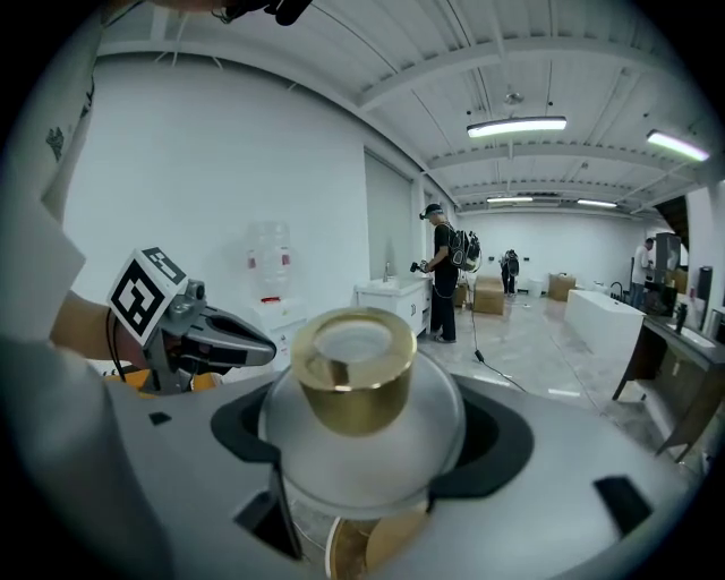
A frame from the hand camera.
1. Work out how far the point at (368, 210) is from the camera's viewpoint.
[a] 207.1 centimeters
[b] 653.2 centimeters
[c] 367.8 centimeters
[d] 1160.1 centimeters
a
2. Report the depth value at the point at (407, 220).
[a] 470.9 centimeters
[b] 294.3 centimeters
b
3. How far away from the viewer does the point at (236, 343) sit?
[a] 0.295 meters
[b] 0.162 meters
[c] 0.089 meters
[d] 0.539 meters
b
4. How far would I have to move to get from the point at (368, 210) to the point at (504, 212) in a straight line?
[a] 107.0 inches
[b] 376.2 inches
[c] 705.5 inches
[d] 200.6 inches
d
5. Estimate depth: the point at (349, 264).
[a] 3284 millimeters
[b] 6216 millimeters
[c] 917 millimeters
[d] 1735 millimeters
d
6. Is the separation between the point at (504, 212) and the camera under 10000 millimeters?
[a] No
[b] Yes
b
